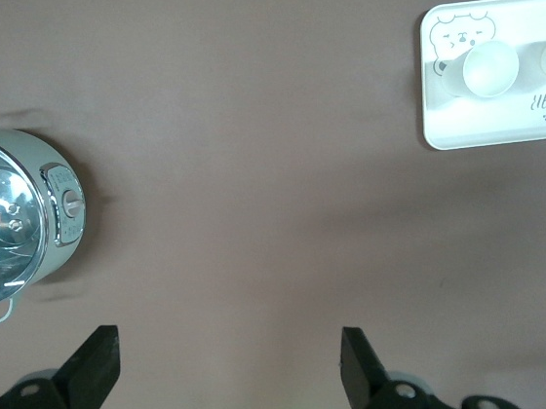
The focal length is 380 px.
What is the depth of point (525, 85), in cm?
60.2
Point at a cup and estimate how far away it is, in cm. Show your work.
Pixel: (486, 71)
Edge pixels: (480, 44), (480, 96)
Apparent size = 96 - 44 = 52 px
Actual size ~ 7.3 cm
Distance from the camera = focal length * actual size / apparent size = 380 * 7.3 / 52 = 53.3 cm
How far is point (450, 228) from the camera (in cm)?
64.4
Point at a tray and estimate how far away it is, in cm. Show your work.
Pixel: (526, 113)
Edge pixels: (422, 73), (540, 69)
Apparent size = sqrt((540 - 422)**2 + (73 - 69)**2) = 118 px
Actual size ~ 19.0 cm
Distance from the camera = focal length * actual size / apparent size = 380 * 19.0 / 118 = 61.2 cm
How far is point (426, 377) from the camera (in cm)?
69.3
